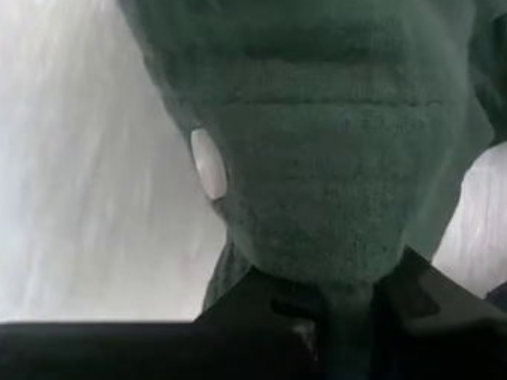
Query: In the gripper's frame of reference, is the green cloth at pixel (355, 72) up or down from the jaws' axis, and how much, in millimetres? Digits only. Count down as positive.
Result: -38
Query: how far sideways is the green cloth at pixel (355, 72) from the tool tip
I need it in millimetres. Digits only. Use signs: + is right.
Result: 3
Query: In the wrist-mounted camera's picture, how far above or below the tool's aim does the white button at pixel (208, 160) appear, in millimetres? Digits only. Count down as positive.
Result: -23
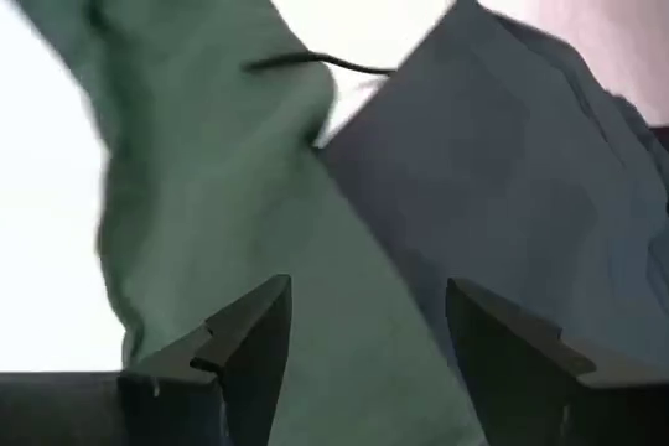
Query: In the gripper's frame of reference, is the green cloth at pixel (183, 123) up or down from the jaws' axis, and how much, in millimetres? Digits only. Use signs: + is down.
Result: -22
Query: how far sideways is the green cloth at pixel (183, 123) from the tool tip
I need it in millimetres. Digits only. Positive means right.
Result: -119
